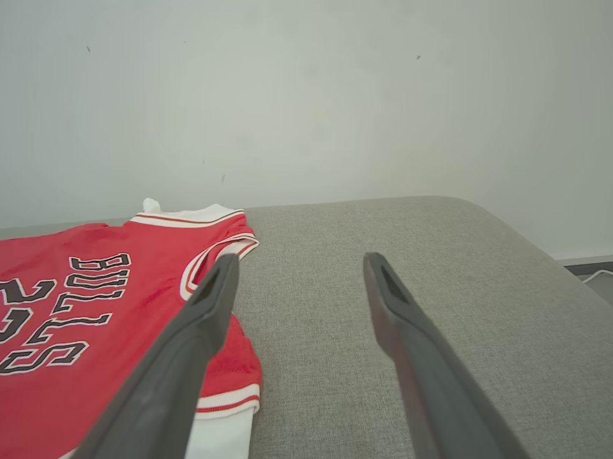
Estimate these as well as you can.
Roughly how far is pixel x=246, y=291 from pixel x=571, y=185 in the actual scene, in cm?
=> 76.4
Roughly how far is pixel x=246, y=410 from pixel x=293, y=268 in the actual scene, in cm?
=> 15.0
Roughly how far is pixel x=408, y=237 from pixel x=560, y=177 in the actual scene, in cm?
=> 53.3
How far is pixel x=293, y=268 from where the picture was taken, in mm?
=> 321
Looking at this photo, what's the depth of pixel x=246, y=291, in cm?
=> 29.3
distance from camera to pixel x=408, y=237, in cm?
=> 37.4
